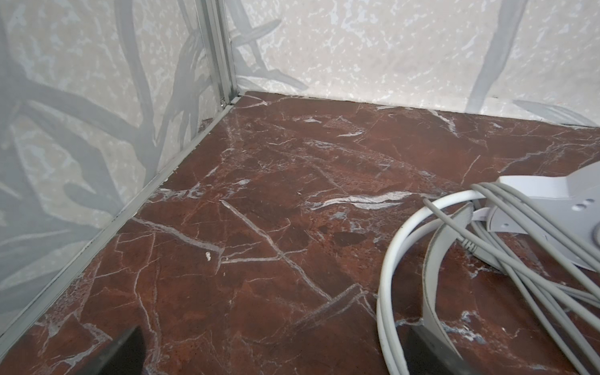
1. what depth is the point at <178, 35> at
[cm] Answer in a sentence.
It's about 37.4 cm away.
2. Between the point at <42, 123> and the point at <392, 60>, what's the distance? [cm] Tell me briefly.
About 42.4 cm.
3. Which is the closer of the two, the point at <351, 307> or the point at <392, 60>? Tell me briefly.
Closer: the point at <351, 307>
4. What's the distance to the point at <348, 313> from the camera position? [cm] Tell me briefly.
19.2 cm, roughly.
5. Of the point at <480, 76> and the point at <42, 123>, which lies nearer to the camera? Answer in a sentence.
The point at <42, 123> sits closer.
6. How far away from the viewer does the point at <246, 258> sit? [cm] Tell me briefly.
22.4 cm from the camera.
